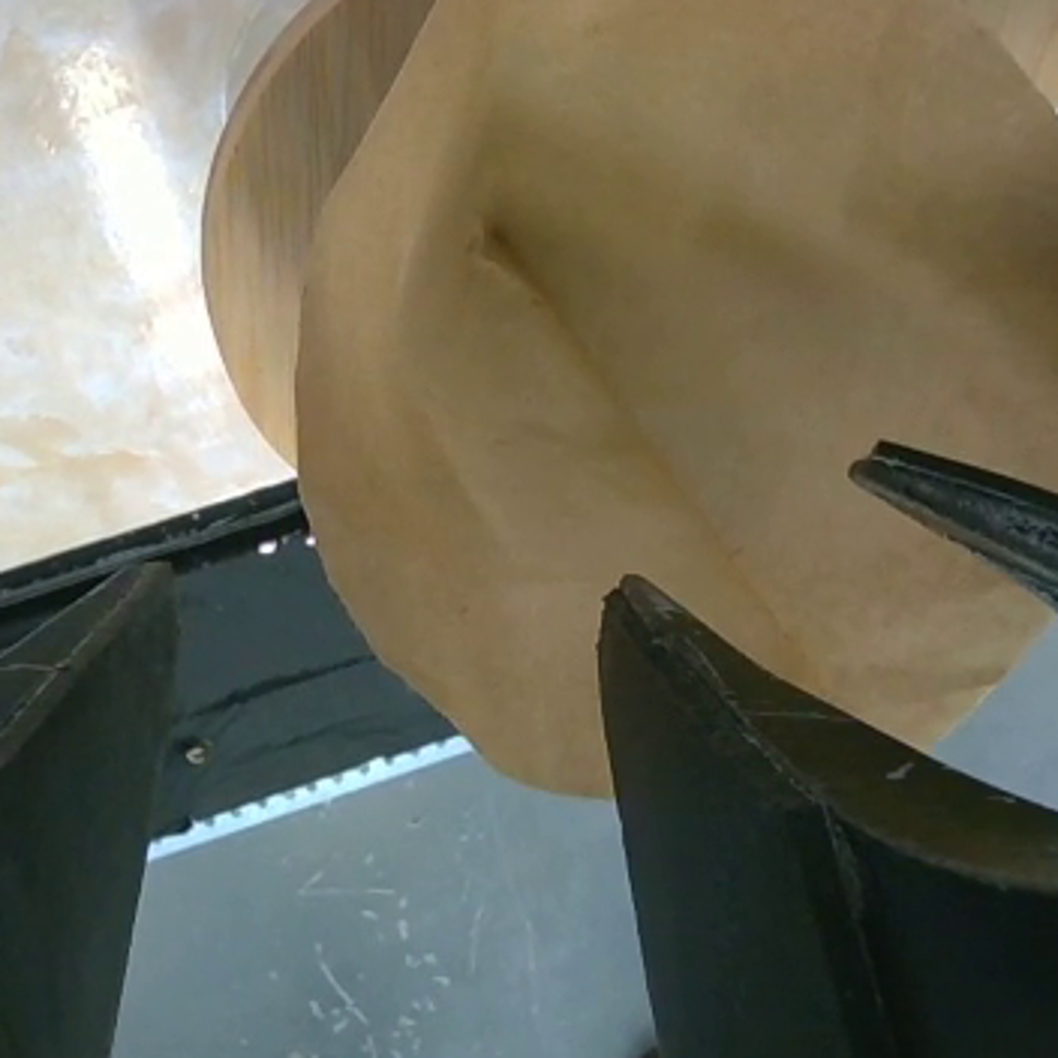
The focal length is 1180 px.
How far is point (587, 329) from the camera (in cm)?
19.0
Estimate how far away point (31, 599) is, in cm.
40.0
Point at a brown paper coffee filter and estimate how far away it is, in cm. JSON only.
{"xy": [719, 335], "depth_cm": 17.6}
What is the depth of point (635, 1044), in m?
0.621
